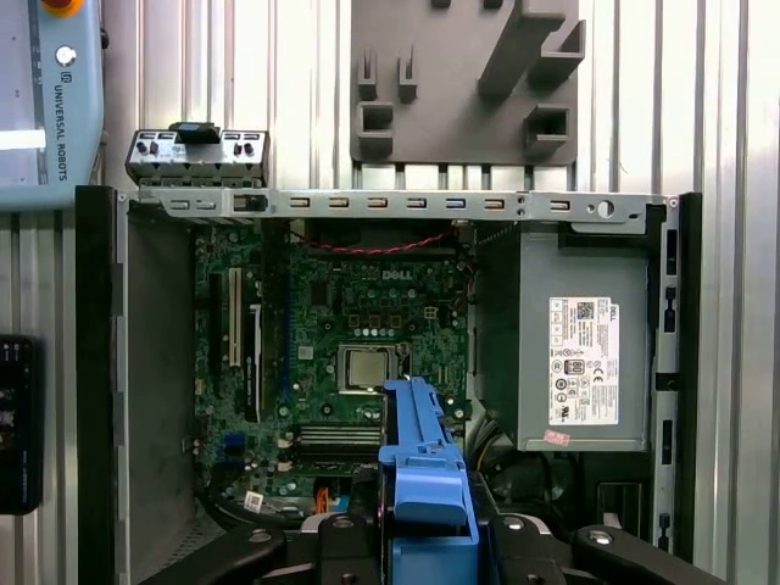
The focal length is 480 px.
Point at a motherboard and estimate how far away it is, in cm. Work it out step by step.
Location: (305, 326)
Edge pixels: (195, 369), (466, 373)
Span in pixels = sqrt((466 - 195)^2 + (373 - 369)^2) = 271 px
Actual span ≈ 24.2 cm
Distance = focal length * actual span / span in pixels = 480 * 24.2 / 271 = 42.9 cm
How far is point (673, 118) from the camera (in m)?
0.44
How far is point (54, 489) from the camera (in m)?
0.45
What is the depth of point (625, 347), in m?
0.29
